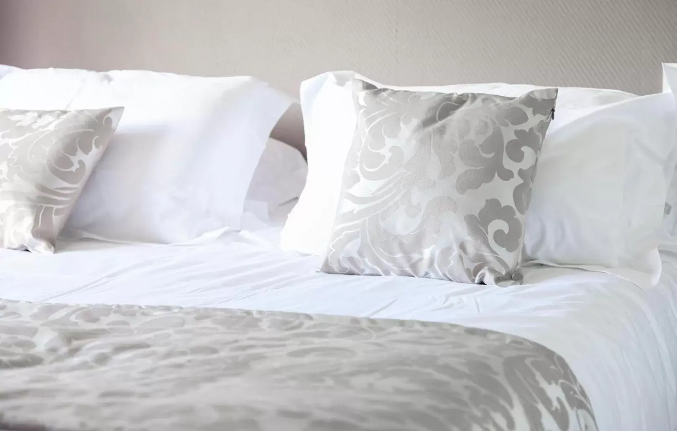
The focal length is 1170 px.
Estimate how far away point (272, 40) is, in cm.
286.5
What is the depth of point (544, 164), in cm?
216.2
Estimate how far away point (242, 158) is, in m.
2.558
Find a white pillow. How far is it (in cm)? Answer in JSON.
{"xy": [278, 175], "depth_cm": 273.6}
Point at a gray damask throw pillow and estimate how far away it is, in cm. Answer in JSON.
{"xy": [438, 184], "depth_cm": 206.0}
